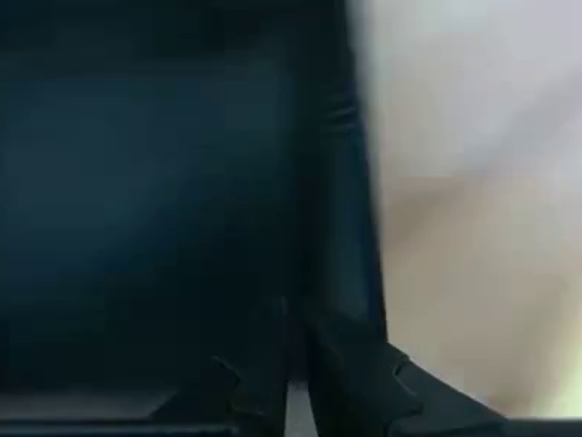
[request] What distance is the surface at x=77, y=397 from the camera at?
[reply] 0.150m
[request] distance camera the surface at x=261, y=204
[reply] 0.137m
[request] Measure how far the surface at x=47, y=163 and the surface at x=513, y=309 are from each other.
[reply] 0.140m
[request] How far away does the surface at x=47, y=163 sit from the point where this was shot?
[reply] 0.144m
